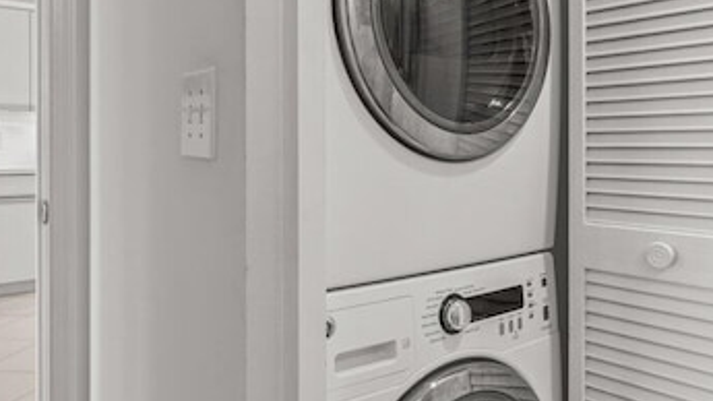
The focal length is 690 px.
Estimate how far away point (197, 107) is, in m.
0.990
